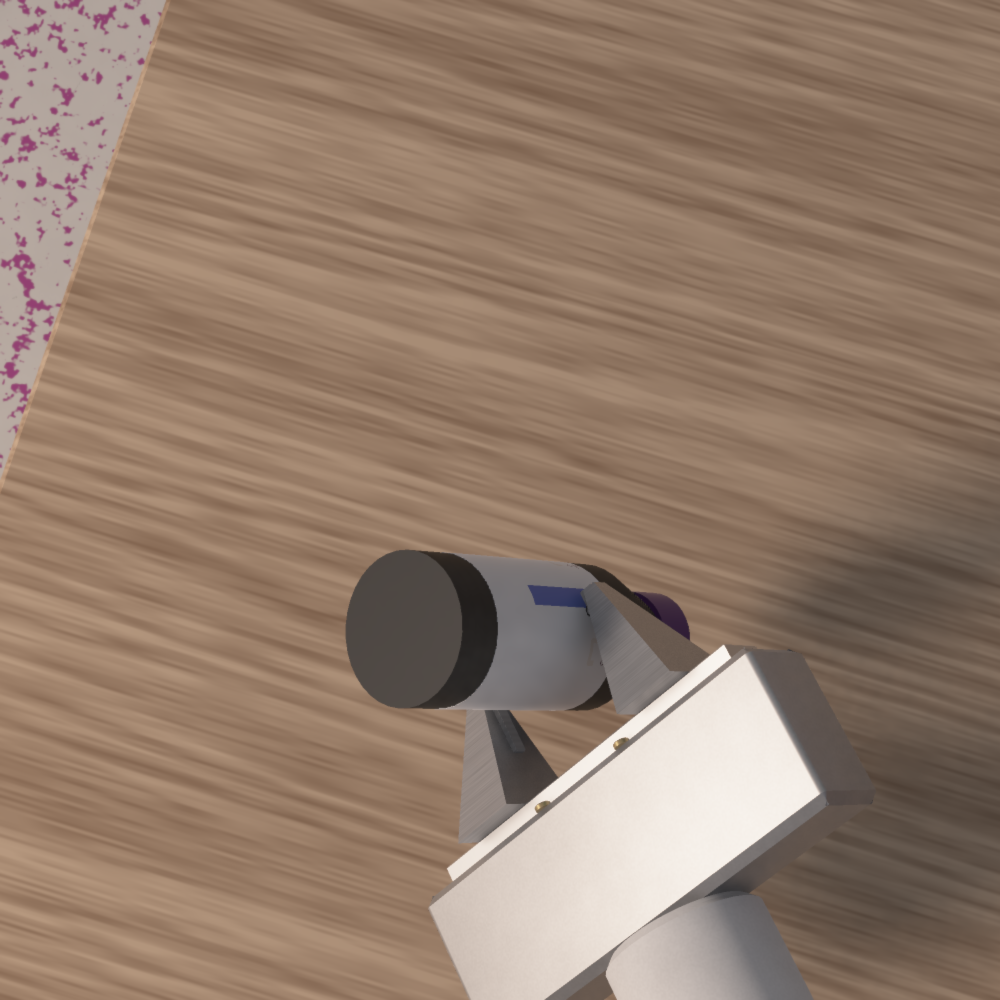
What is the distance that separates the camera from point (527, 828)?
2.445ft

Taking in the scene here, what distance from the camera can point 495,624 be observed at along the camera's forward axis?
0.719 metres

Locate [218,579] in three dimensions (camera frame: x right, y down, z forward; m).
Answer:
(-0.093, 0.026, 0.851)

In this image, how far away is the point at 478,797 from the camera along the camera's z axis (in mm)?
758

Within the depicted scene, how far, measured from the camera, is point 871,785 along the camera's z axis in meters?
0.700

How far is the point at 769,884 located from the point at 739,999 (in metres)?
0.147

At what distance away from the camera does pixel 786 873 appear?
836 mm

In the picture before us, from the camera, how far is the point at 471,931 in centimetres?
75.6

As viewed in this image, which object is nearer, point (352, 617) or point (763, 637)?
point (352, 617)

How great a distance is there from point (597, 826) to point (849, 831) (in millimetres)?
140

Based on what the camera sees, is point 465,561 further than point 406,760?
No

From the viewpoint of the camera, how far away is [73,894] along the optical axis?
32.74 inches

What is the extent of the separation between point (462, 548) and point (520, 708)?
11.2 centimetres

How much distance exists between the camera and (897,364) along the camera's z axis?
86.7 centimetres

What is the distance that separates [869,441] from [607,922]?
0.709 ft

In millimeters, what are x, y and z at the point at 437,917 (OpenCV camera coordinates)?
(-18, 123, 765)

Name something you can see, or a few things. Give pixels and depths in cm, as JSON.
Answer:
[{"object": "bottle", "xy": [483, 632], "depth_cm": 71.5}]
